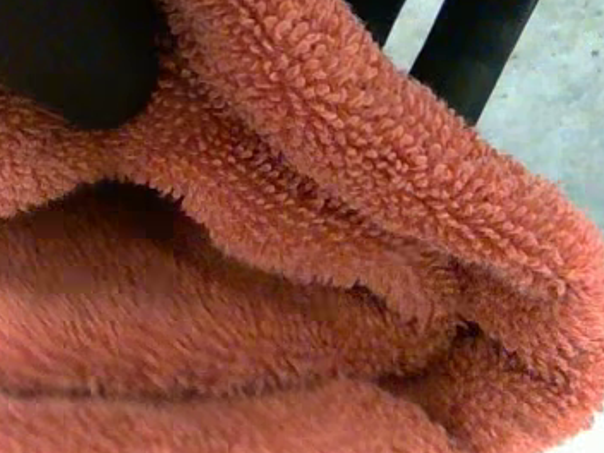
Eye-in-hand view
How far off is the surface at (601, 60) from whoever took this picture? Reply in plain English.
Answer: Approximately 569 mm.
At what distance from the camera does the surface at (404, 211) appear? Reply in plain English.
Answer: About 89 mm.
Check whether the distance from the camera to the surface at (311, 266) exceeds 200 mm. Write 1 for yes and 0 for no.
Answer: 0
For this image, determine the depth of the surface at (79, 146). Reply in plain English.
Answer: Around 82 mm.
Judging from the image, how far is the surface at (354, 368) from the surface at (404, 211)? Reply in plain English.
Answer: 31 mm or so.
